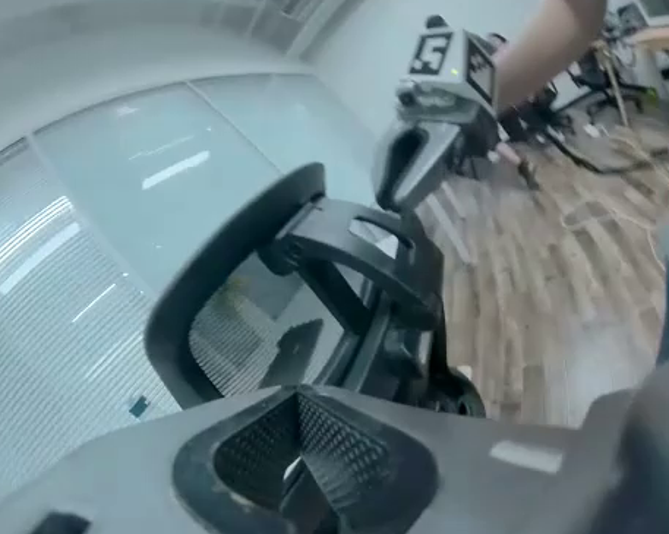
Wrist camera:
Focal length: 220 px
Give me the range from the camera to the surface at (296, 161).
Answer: approximately 1.513 meters
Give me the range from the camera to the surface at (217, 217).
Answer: approximately 0.954 meters
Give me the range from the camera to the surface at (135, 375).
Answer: approximately 0.518 meters
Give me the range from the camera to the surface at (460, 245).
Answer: approximately 1.641 meters
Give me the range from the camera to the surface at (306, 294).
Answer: approximately 1.019 meters
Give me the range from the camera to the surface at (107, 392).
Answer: approximately 0.427 meters
